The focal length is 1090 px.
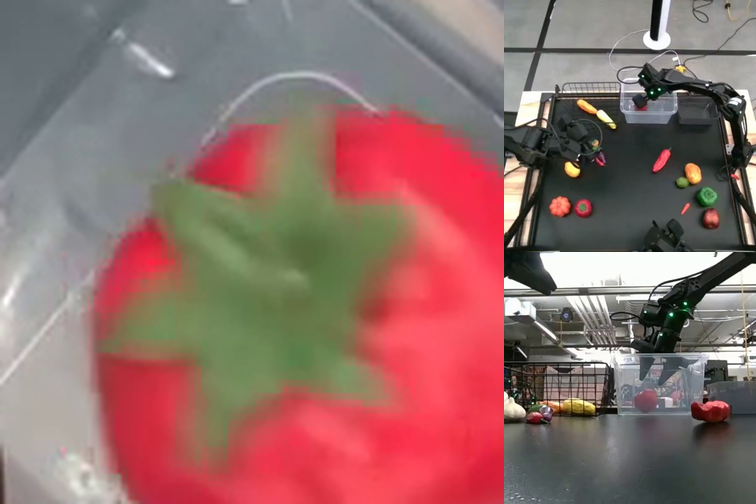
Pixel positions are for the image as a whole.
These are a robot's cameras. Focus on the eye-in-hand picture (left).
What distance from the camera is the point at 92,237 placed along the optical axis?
206 millimetres

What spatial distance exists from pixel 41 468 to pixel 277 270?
9.4cm

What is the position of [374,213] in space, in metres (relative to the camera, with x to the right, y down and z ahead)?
(0.014, -0.004, 0.129)

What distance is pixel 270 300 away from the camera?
0.424 feet

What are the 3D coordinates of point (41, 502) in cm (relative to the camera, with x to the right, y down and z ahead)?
(-3.9, 4.6, 20.3)

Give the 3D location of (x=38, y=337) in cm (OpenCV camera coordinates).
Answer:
(-4.0, 1.6, 20.6)

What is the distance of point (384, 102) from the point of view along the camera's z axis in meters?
0.199

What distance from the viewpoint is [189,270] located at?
0.429ft

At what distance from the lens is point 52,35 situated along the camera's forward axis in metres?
0.211

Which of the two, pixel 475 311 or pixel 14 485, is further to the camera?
pixel 14 485

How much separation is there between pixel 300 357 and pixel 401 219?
0.020 metres

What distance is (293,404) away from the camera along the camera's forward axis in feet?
0.424

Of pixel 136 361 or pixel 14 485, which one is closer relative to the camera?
pixel 136 361

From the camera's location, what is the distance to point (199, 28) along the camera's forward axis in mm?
206

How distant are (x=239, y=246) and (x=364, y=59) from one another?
3.24 inches

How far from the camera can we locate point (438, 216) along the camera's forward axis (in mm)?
132

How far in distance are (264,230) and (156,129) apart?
8.1 centimetres

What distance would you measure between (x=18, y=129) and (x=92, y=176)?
0.68 inches

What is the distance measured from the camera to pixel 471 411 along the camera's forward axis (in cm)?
13.0
